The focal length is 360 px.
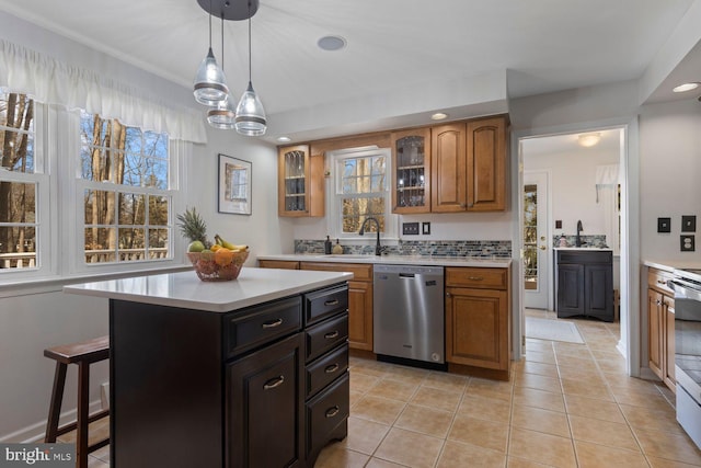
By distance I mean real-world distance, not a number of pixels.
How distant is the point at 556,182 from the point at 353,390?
4.43 meters

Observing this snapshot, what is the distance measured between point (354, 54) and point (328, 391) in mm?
2132

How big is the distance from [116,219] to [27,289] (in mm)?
697

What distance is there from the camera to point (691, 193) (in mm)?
2760

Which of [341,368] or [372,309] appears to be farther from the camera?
[372,309]

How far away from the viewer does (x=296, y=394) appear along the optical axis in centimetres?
160

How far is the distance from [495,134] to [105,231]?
308cm

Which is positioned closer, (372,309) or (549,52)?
(549,52)

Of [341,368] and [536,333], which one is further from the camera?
[536,333]

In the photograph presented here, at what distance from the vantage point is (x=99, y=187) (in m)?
2.43

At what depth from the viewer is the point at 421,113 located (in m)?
3.04

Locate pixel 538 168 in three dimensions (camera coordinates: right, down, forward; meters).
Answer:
(2.82, -0.99, 5.43)

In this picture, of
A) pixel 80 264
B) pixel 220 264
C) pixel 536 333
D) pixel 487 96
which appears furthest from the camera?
pixel 536 333

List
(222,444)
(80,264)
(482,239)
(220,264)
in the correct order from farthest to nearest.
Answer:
1. (482,239)
2. (80,264)
3. (220,264)
4. (222,444)

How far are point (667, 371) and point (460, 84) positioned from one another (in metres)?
2.49

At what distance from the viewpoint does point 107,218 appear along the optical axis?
2518 millimetres

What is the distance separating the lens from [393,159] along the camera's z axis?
3514 mm

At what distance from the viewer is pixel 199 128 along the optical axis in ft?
10.1

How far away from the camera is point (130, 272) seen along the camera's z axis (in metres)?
2.56

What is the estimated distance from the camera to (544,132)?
3.18m

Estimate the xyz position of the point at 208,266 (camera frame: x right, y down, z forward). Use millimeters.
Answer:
(-691, 160, 1766)

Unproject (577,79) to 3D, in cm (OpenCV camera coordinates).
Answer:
(181, -123, 289)

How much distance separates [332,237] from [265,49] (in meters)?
2.17
